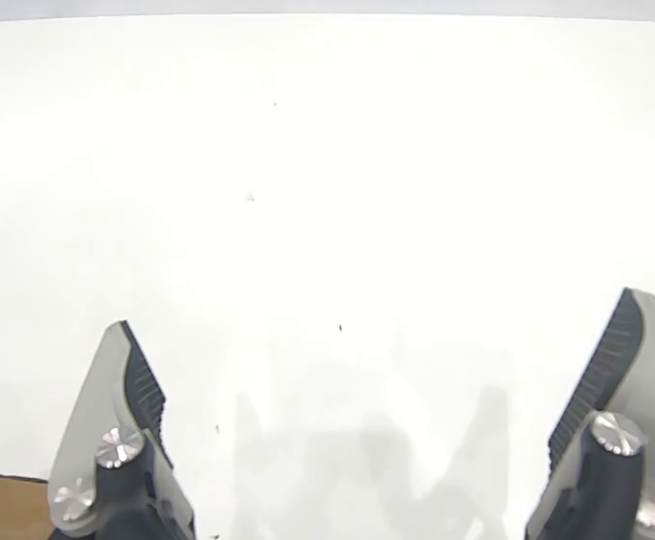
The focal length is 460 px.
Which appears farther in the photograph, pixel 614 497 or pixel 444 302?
pixel 444 302

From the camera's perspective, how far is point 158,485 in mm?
81

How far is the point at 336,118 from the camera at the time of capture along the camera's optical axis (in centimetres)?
31.9

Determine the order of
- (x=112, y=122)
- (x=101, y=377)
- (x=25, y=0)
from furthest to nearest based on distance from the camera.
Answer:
1. (x=25, y=0)
2. (x=112, y=122)
3. (x=101, y=377)

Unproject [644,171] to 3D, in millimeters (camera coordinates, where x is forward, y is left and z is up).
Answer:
(264, -191, 59)

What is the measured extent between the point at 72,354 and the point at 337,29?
300 mm

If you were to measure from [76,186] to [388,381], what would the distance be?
0.249 metres

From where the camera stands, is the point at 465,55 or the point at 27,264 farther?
the point at 465,55

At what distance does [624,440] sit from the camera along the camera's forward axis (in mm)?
70

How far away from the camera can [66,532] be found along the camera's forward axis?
0.252ft

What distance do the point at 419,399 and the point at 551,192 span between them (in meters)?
0.146

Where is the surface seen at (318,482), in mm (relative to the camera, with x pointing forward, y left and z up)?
(204, 2, -96)

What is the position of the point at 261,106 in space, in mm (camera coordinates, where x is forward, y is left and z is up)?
(334, 42, 116)

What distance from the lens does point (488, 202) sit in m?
0.268

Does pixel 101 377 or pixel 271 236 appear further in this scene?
pixel 271 236

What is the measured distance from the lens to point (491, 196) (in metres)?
0.270

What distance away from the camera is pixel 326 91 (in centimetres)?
33.4

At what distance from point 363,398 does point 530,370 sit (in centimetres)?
8.2

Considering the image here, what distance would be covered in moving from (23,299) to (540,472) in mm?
297

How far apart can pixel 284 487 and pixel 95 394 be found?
0.443 ft

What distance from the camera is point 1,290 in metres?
0.284

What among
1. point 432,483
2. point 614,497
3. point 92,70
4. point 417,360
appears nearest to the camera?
point 614,497

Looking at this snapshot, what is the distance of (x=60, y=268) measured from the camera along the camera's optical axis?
286mm
